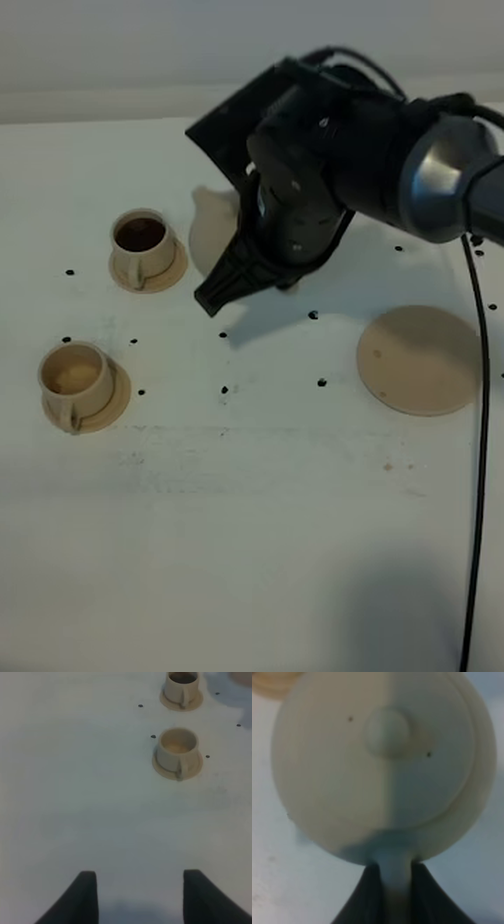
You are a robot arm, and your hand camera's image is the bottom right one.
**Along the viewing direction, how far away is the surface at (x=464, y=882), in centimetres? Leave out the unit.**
21.9

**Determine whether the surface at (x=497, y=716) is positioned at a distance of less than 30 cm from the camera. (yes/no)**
Yes.

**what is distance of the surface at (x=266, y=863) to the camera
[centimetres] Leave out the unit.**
20.0

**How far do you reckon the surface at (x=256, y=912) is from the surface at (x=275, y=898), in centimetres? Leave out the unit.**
1.3

